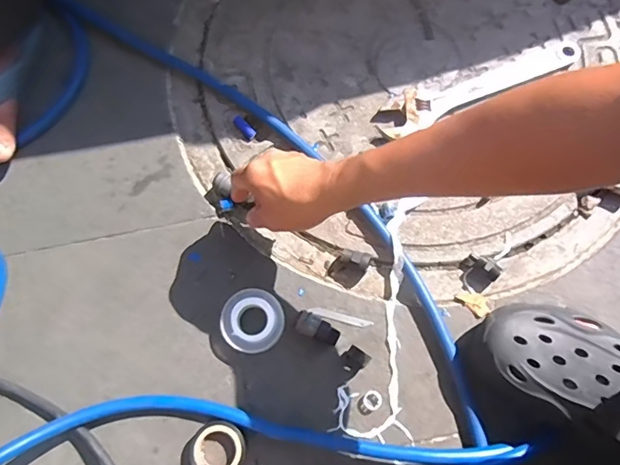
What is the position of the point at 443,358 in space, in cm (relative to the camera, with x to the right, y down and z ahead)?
(15.4, 14.5, 54.3)

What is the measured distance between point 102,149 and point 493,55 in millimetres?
567

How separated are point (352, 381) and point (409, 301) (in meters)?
0.116

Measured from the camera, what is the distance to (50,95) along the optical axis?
0.684 m

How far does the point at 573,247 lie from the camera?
591mm

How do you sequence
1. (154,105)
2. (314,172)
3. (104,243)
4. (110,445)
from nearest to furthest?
(314,172) → (110,445) → (104,243) → (154,105)

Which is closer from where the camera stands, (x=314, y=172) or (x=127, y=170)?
(x=314, y=172)

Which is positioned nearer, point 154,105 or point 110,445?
point 110,445

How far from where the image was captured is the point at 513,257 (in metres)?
0.585

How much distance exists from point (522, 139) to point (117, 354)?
48.8 centimetres

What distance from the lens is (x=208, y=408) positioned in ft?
1.708

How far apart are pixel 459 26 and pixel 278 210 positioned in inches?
17.48

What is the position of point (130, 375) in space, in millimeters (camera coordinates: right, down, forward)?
(-208, 166, 546)

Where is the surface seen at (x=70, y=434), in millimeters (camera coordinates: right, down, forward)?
(-266, 224, 523)

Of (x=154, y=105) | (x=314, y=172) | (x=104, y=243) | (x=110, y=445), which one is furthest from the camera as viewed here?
(x=154, y=105)

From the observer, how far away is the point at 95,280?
22.97 inches

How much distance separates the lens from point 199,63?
67.3 cm

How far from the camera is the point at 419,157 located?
372 mm

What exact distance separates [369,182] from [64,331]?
416mm

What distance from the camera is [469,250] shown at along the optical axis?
0.584 metres

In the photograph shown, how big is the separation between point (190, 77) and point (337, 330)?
40.6 centimetres

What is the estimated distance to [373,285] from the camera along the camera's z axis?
578 millimetres

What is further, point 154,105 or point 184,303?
point 154,105
